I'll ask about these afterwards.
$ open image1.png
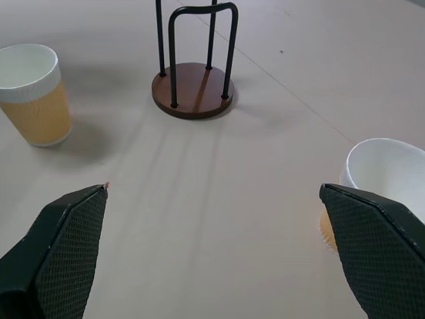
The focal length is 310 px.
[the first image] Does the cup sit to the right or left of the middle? left
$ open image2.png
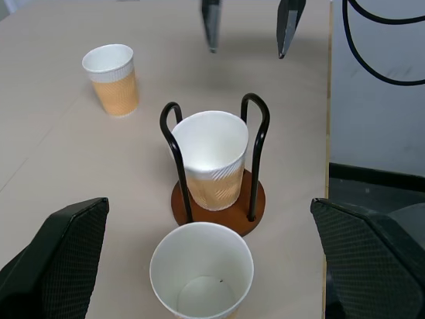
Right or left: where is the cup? left
